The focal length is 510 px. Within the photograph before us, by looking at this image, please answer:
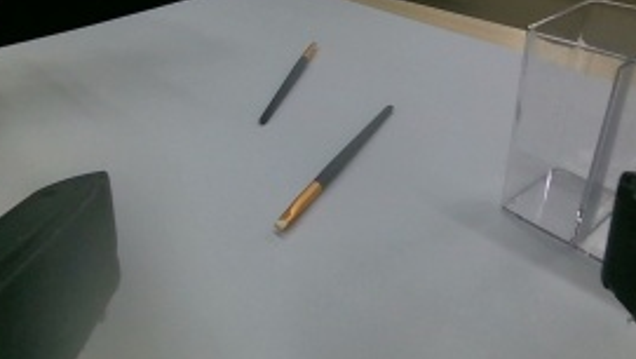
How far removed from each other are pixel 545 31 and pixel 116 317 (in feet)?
0.774

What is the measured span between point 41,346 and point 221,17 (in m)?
0.564

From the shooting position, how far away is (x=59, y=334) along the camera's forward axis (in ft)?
0.231

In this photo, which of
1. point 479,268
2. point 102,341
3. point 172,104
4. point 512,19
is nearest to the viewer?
point 102,341

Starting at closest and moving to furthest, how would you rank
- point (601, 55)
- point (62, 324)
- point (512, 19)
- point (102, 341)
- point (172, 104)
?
point (62, 324) < point (601, 55) < point (102, 341) < point (172, 104) < point (512, 19)

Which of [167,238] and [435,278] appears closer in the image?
[435,278]

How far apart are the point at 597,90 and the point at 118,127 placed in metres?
0.317

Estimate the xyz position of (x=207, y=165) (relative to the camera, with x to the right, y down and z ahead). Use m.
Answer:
(-0.072, -0.009, 0.332)

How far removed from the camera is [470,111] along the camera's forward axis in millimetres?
367

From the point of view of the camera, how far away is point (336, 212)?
0.286 metres

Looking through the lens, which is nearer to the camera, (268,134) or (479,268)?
(479,268)

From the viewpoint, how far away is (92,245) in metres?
0.078

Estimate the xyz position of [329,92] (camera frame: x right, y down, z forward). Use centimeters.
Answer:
(0.9, -7.0, 40.7)

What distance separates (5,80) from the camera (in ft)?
1.553

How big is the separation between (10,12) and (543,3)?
1404mm

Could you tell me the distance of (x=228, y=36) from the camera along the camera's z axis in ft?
1.732

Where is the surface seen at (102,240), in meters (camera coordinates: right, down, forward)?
(-0.034, 0.010, 0.081)

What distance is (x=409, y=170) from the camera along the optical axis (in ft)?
1.031

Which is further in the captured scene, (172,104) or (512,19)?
(512,19)

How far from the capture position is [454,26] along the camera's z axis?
56.1 centimetres

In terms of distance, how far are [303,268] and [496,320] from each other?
90 millimetres

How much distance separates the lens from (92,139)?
37.1 cm
